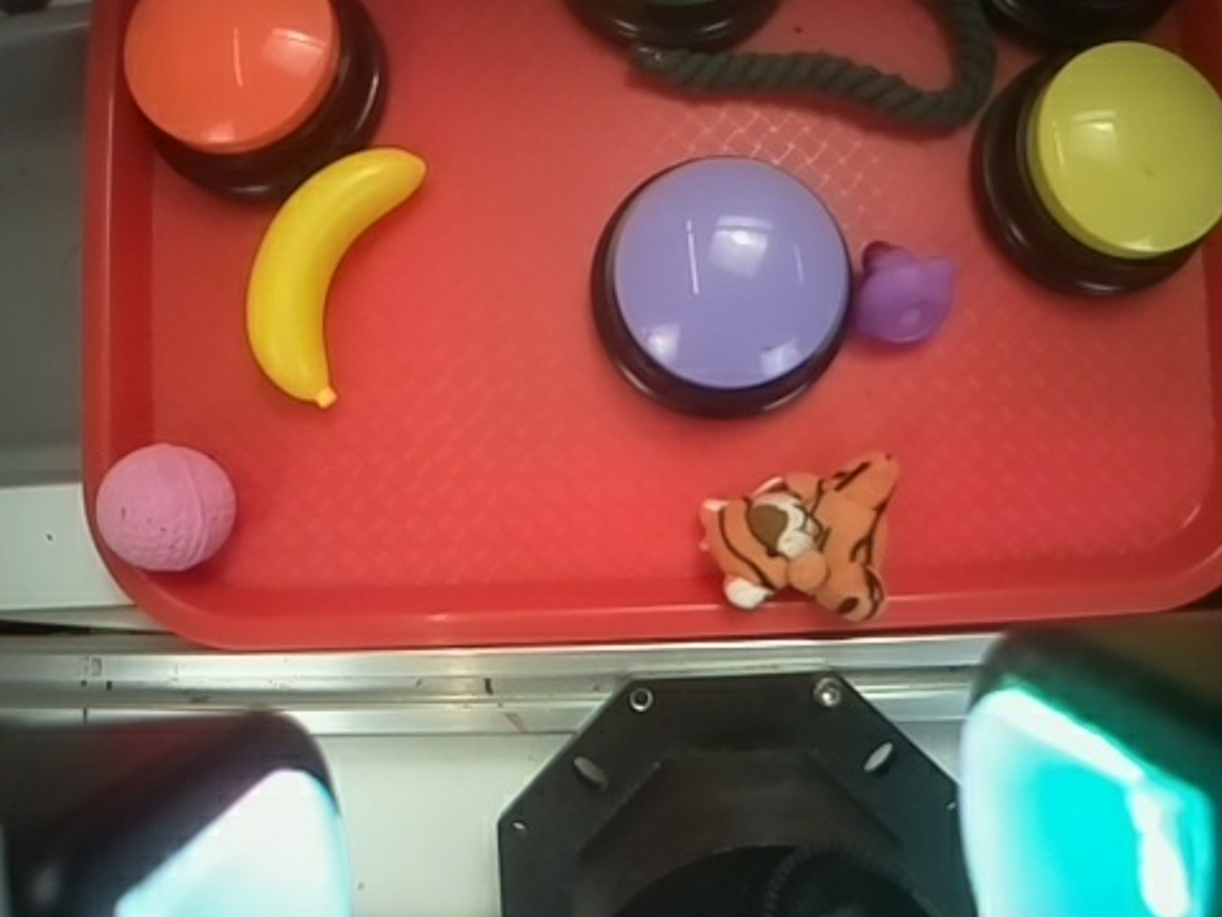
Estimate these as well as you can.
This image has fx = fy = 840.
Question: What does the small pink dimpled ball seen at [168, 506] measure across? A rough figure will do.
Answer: Approx. 4 centimetres.

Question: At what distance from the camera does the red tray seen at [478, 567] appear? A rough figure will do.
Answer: Approx. 29 centimetres.

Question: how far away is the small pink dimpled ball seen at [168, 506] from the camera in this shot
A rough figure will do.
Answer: Approx. 26 centimetres.

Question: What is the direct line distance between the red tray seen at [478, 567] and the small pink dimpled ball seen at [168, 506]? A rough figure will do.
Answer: Approx. 10 centimetres.

